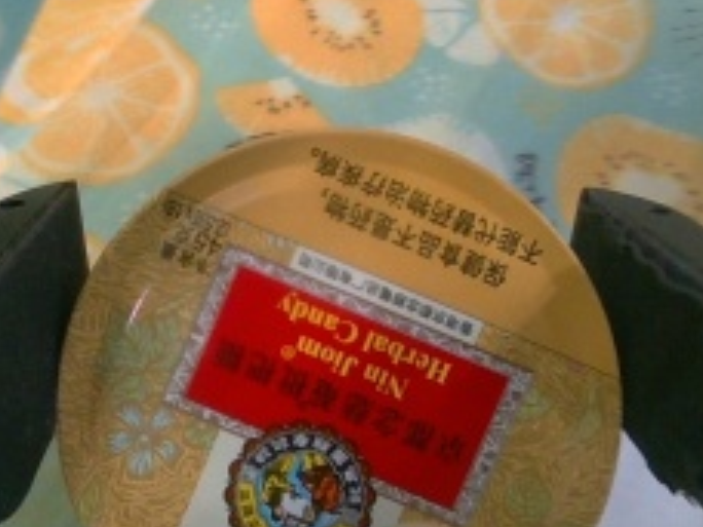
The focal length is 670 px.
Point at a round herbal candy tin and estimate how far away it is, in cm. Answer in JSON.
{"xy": [340, 392], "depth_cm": 7.5}
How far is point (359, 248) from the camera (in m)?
0.076
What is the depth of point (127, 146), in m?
0.168
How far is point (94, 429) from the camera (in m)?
0.076
